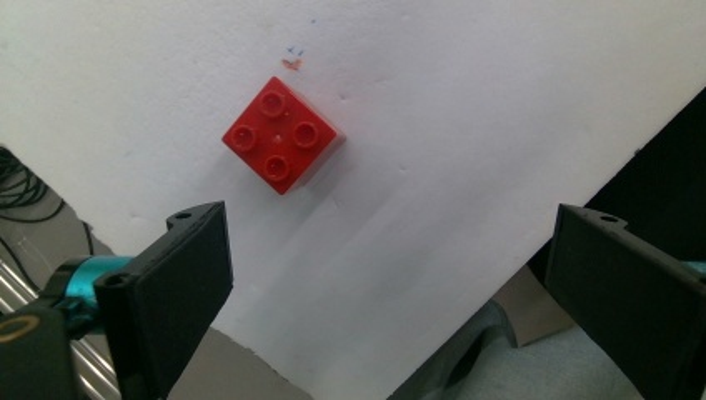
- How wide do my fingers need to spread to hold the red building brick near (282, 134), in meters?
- Around 0.031 m across.
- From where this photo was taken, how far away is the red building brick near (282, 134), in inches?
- Its depth is about 5.0 in.
